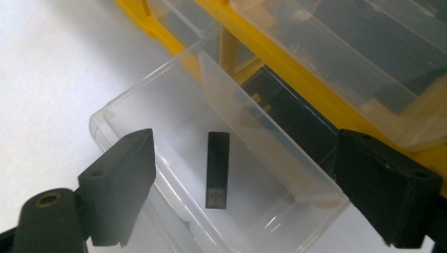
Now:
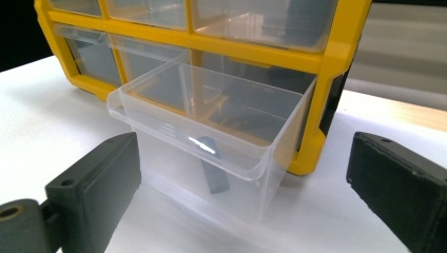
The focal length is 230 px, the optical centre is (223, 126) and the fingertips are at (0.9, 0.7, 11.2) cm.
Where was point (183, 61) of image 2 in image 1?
[209, 44]
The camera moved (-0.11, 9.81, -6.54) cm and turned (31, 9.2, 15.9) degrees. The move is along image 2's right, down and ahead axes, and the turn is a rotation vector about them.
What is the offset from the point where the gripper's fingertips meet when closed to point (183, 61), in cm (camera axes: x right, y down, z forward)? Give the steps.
In image 1: (209, 44)
Lens distortion: small
Without the rotation = (209, 44) rotated by (-31, -9.2, -15.9) degrees = (167, 183)
Parallax in y = 183 − 61 = 122 px
Pixels from centre = 183 − 126 = 57 px
Depth = (focal length × move down − pixels from centre × move ahead) ÷ parallax = (230 × 9.81 − 57 × (-6.54)) ÷ 122 = (2256.3 − (-372.78)) ÷ 122 = 2629.08 ÷ 122 = 21.5 cm
Right of the camera = (x − centre x) × depth ÷ focal length = (183 − 223) × 21.5 ÷ 230 = -3.7 cm
Down from the camera = (y − centre y) × depth ÷ focal length = (61 − 126) × 21.5 ÷ 230 = -6.1 cm
Offset = (right, down, depth) − fingertips = (-3.7, -6.1, 21.5) − (0.9, 0.7, 11.2) = (-4.6, -6.8, 10.3) cm
Would the fingertips close on that exact spot? no
